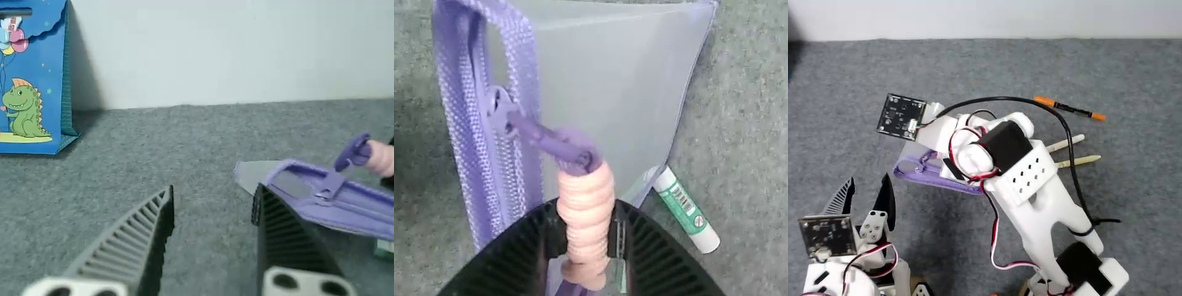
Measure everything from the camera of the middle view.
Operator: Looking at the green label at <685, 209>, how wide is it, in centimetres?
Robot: 1.9
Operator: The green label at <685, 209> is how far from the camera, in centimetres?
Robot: 31.8
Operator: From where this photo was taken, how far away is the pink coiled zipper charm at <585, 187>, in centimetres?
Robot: 11.6
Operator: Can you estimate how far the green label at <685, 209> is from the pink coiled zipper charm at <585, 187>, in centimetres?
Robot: 21.9
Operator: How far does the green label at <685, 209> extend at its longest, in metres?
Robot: 0.046
